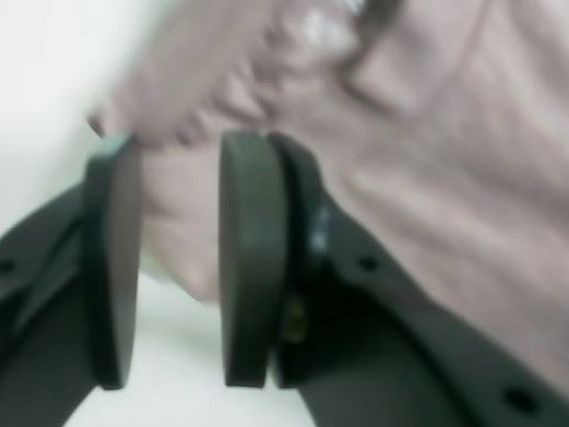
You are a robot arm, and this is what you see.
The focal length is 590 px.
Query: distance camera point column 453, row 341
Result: The camera is 72 millimetres from point column 453, row 341.
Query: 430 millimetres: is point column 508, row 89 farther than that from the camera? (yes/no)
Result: no
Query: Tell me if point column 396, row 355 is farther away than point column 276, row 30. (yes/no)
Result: no
